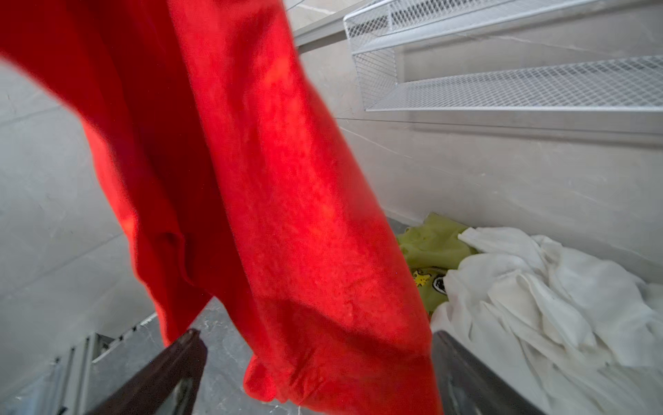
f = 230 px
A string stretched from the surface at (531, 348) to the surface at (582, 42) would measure 316 mm.
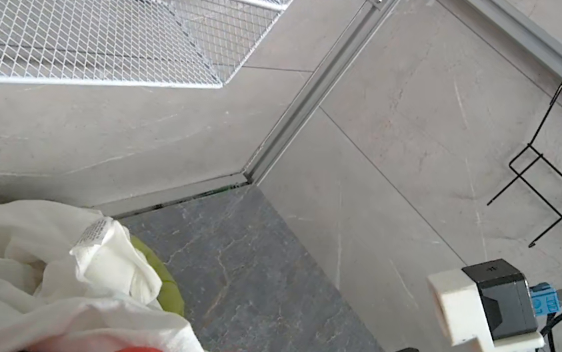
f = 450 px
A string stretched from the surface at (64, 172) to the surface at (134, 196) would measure 158 mm.
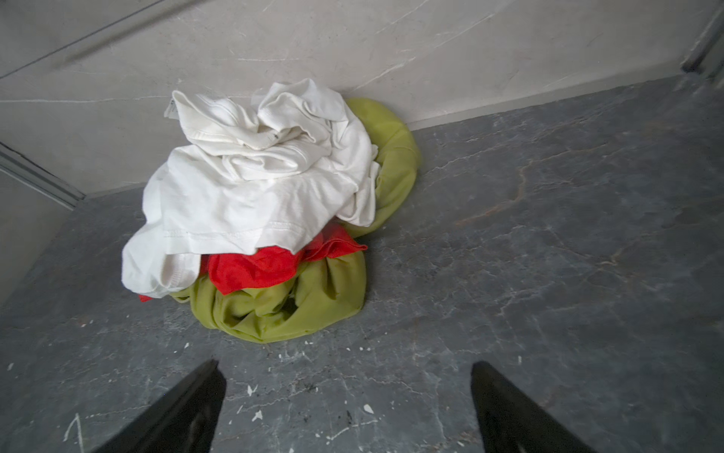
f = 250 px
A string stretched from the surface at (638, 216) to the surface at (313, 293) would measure 316 mm.
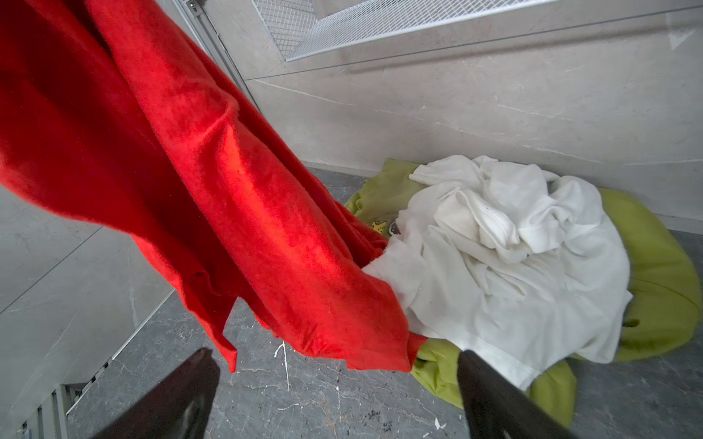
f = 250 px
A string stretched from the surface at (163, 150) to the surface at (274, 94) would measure 569 mm.
